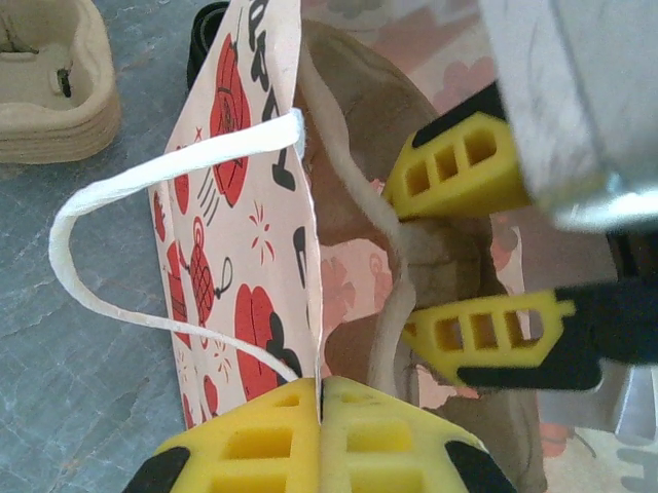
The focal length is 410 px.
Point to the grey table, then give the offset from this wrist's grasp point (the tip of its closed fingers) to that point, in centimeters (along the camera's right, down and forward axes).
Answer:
(62,370), offset (-18.4, 5.1, 18.6)

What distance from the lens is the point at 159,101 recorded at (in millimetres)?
343

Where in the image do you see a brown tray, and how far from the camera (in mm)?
(442, 262), 144 mm

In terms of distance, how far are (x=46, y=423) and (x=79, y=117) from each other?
20.3 centimetres

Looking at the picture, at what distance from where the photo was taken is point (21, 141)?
0.233m

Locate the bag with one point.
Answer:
(242, 236)

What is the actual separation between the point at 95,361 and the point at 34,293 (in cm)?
6.3

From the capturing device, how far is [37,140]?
235 mm

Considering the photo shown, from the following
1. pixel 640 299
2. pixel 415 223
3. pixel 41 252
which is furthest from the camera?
pixel 41 252

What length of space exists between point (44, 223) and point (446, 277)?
29.0cm

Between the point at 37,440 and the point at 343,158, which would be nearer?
the point at 343,158

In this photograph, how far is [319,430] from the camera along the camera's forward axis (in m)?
0.066

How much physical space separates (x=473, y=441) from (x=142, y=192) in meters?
0.317

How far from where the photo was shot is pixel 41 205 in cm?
29.3

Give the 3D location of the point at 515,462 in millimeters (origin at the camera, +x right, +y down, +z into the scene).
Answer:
(72, 81, 151)

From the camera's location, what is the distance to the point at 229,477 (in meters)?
0.059

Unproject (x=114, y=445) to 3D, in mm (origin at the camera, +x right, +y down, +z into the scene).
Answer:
(-148, 140, 282)

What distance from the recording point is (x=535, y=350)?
0.106 meters

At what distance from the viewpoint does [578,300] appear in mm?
99
